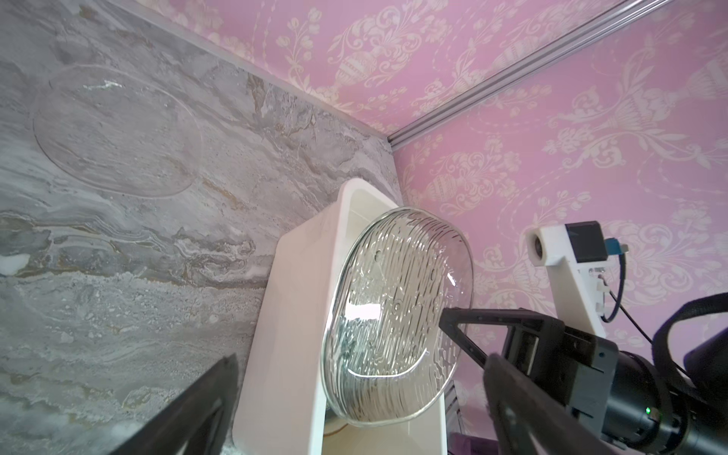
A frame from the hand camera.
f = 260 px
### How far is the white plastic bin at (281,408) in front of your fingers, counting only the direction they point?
~82 mm

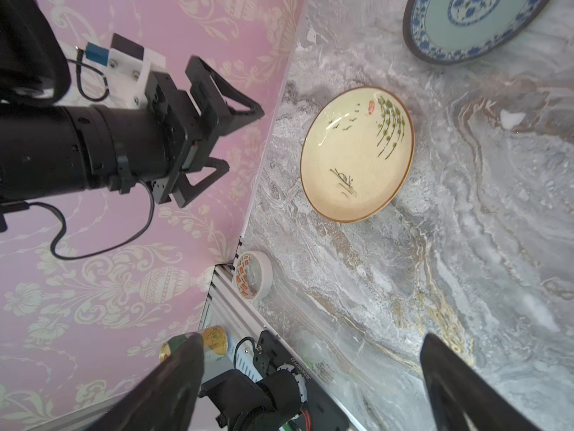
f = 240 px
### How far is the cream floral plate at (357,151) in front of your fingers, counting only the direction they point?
~298 mm

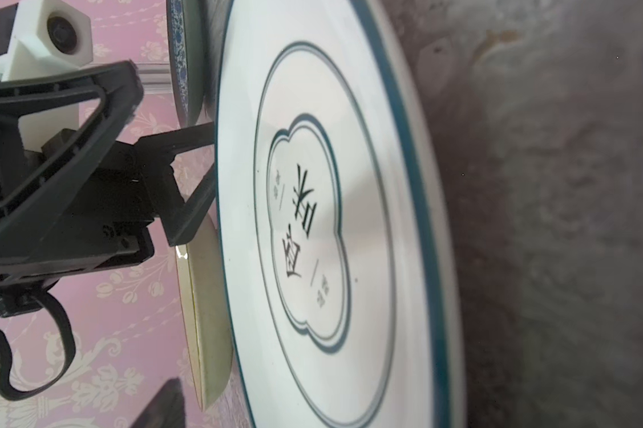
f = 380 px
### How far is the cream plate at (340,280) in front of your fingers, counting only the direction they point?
~22 mm

